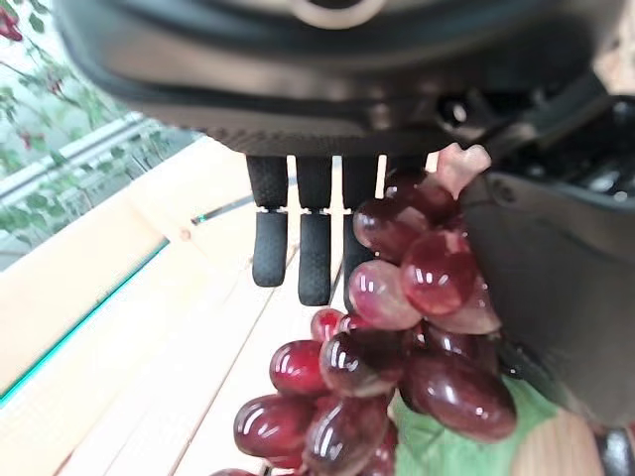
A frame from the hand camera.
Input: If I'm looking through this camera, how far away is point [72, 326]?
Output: Roughly 286 mm
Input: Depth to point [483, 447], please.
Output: Roughly 135 mm
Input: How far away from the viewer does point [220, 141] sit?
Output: Roughly 75 mm
